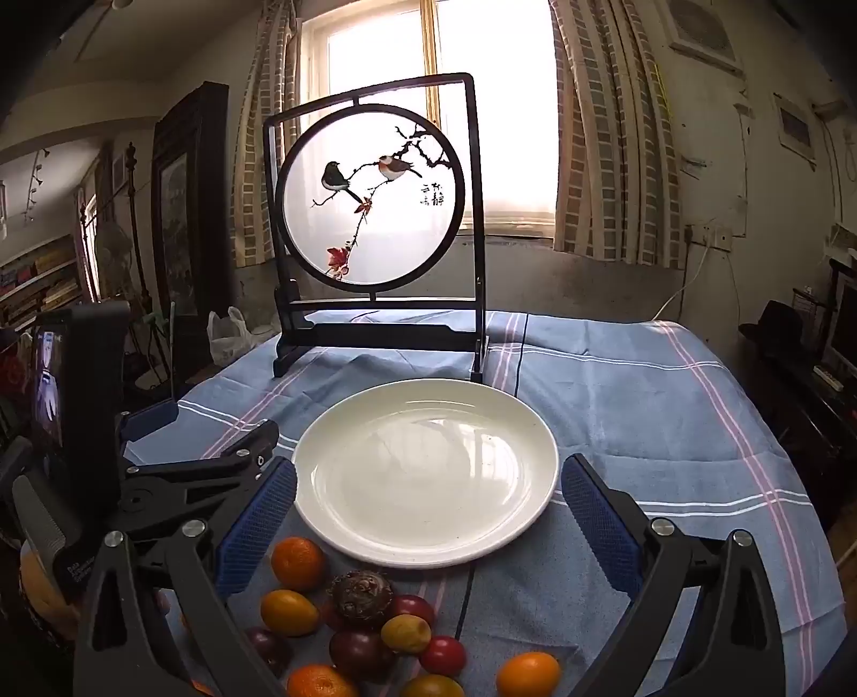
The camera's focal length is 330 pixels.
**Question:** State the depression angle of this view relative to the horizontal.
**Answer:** 25 deg.

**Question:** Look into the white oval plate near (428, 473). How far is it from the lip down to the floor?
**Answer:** 2.9 centimeters.

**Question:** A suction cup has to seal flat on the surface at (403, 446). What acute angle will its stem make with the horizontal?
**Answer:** 89 deg.

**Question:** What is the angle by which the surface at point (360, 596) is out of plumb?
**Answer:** 84 deg.

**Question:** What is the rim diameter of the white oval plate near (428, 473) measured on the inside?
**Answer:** 24.3 centimeters.

